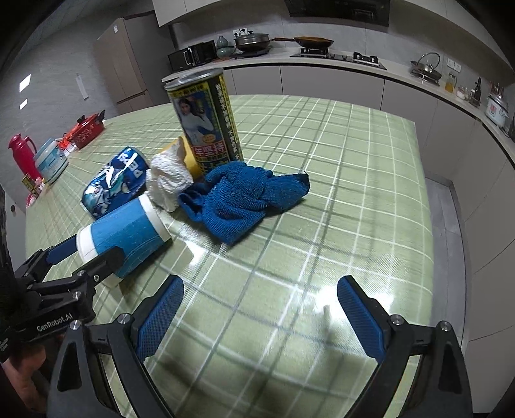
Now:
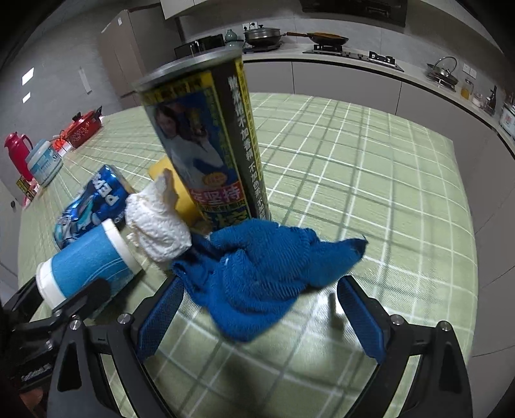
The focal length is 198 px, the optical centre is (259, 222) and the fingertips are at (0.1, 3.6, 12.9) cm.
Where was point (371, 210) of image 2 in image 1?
[322, 167]
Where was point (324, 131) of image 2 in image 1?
[293, 120]
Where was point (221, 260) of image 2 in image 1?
[212, 189]
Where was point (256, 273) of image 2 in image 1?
[232, 188]
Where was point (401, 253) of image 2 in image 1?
[347, 192]
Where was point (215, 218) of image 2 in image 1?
[209, 167]
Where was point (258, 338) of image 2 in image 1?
[236, 245]
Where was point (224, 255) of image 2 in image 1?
[213, 186]
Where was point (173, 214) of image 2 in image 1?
[182, 164]
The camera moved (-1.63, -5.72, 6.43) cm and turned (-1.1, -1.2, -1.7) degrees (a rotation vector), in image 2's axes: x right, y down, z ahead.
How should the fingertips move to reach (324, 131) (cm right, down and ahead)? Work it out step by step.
Same point in image 1: (293, 120)
Lens distortion: too large to triangulate
Depth by eye ≈ 23.0 cm
Right of the camera ≈ 8.5 cm
Down from the camera ≈ -11.9 cm
From the fingertips = (right, down, depth) − fingertips = (8.5, -11.9, 23.0) − (0.1, 3.6, 12.9) = (8.4, -15.5, 10.1) cm
Is that point where the fingertips would close? no
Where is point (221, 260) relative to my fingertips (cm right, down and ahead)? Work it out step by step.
Same point in image 1: (212, 189)
Lens distortion: small
Corrected for the turn = (212, 189) rotated by (1.1, 1.2, 1.7) degrees = (217, 184)
Shift in y = 184 − 260 = -76 px
Pixels from centre = 184 − 222 = -38 px
Depth = (focal length × move down − pixels from centre × move ahead) ÷ shift = (198 × (-5.72) − (-38) × 6.43) ÷ (-76) = (-1132.56 − (-244.34)) ÷ (-76) = -888.22 ÷ (-76) = 11.7 cm
Right of the camera = (x − centre x) × depth ÷ focal length = (221 − 259) × 11.7 ÷ 198 = -2.2 cm
Down from the camera = (y − centre y) × depth ÷ focal length = (260 − 222) × 11.7 ÷ 198 = 2.2 cm
From the fingertips = (right, down, depth) − fingertips = (-2.2, 2.2, 11.7) − (0.1, 3.6, 12.9) = (-2.3, -1.4, -1.2) cm
Is that point where the fingertips would close? maybe
